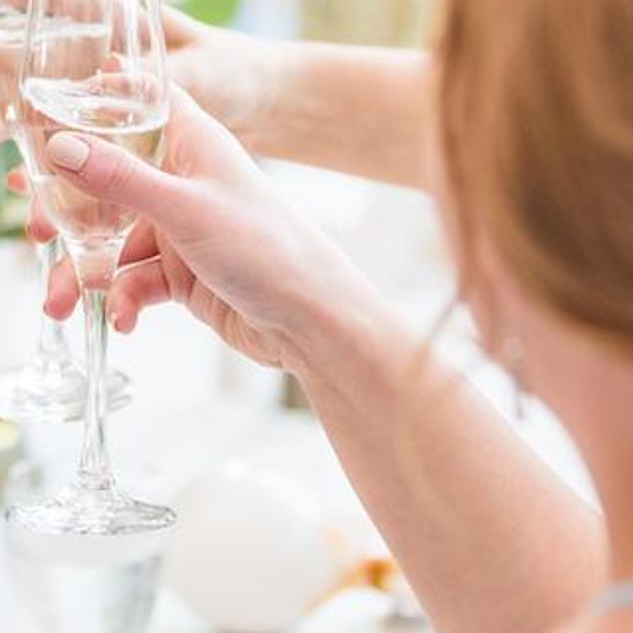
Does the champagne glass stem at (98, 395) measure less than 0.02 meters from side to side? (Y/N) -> Y
